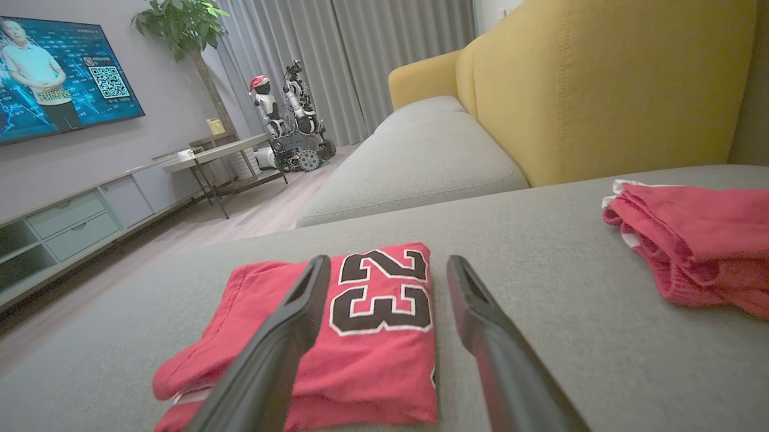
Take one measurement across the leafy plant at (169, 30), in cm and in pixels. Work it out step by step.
Actual size ≈ 75.4 cm
Opposite edges: (138, 30), (226, 30)
Size in pixels = 226 - 138 = 88 px
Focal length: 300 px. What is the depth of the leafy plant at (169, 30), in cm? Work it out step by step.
Depth = focal length · actual size / size in pixels = 300 · 75.4 / 88 = 257.0 cm
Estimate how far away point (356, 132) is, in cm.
371.3
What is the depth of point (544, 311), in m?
0.226
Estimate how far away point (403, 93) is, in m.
2.668
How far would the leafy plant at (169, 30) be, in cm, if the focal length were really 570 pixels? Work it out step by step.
Depth = focal length · actual size / size in pixels = 570 · 75.4 / 88 = 488.4 cm
